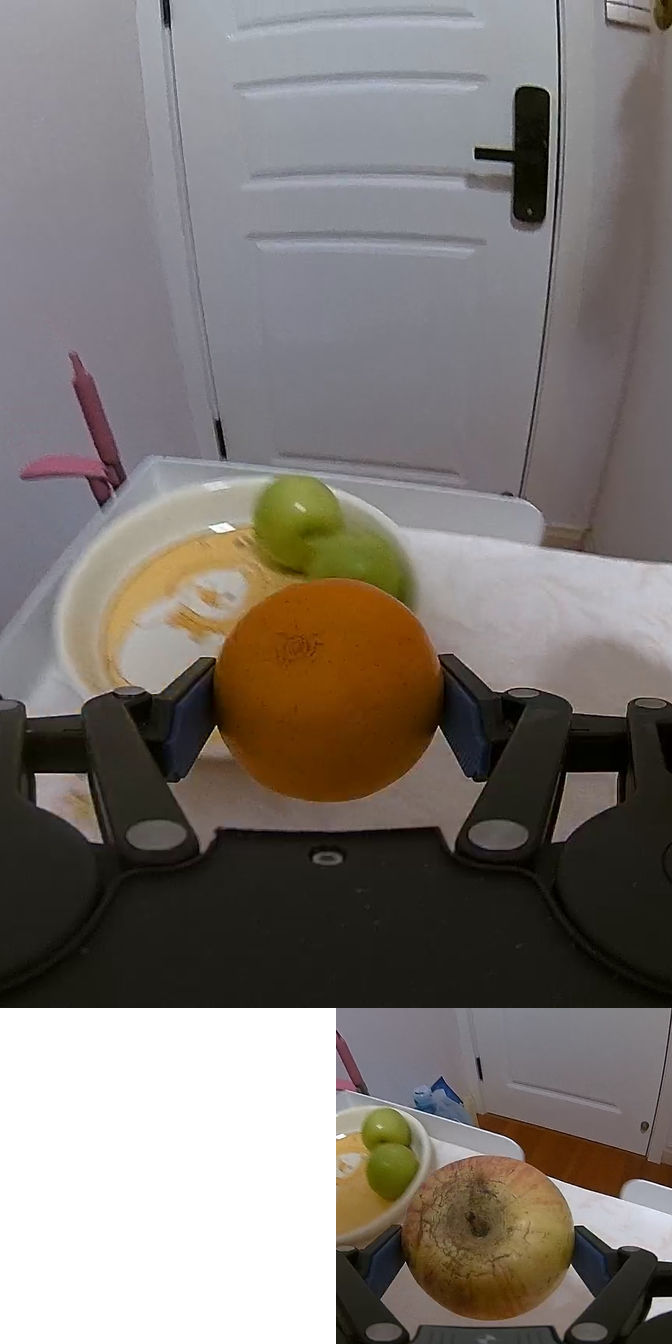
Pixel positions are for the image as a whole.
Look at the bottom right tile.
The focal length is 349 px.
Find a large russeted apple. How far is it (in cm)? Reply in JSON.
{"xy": [487, 1239], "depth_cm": 11.1}
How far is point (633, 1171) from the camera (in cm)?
129.5
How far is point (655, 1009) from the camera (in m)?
0.93
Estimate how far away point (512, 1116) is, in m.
1.60
